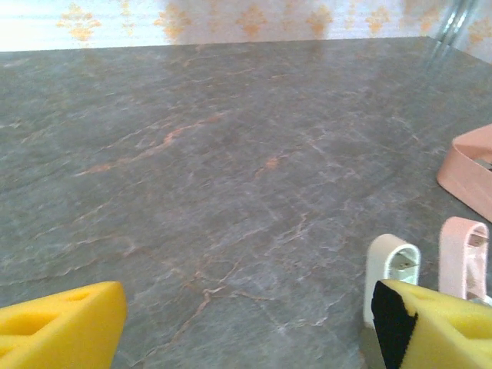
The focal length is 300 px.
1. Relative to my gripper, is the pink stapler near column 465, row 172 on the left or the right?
Right.
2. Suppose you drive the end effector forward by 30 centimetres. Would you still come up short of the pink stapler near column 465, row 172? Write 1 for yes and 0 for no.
0
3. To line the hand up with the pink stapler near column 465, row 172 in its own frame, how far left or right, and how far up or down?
Right by 20.0 centimetres and down by 3.7 centimetres.
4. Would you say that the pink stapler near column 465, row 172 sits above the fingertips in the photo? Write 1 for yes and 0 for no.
1.
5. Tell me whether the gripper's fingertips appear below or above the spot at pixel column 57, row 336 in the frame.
Above.
